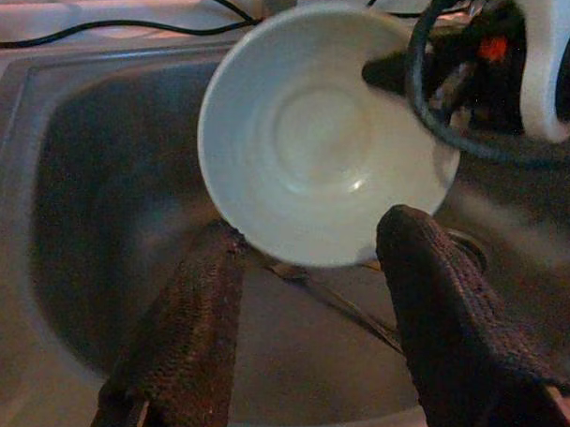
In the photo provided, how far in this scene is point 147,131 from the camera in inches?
14.45

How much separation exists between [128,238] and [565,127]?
1.094ft

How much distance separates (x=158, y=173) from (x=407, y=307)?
1.154ft

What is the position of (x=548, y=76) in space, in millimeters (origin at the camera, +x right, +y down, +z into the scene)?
(93, -48, 135)

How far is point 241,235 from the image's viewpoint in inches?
3.78

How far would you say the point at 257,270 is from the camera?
0.394 metres

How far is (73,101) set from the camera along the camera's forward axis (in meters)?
0.293

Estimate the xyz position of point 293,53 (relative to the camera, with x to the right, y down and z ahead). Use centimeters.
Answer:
(0.5, -9.2, 22.2)

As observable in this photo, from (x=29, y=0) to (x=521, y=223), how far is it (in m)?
0.570

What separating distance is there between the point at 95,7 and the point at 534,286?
540 millimetres

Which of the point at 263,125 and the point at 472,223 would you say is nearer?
the point at 263,125

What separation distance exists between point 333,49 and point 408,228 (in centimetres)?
16.6

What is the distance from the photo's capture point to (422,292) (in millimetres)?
78

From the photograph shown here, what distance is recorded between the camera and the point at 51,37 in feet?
1.229

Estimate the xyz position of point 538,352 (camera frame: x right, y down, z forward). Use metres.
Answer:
(0.038, 0.021, 0.058)

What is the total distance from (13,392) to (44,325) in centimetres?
2.3

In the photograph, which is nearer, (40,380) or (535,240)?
(40,380)

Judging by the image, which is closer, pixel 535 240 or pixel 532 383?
pixel 532 383

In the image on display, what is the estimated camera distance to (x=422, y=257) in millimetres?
80

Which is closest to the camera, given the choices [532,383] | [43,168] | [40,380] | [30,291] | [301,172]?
[532,383]

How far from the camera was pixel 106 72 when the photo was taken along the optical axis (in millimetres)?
331

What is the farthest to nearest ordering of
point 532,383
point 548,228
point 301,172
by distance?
point 548,228 → point 301,172 → point 532,383

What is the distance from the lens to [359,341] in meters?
0.338
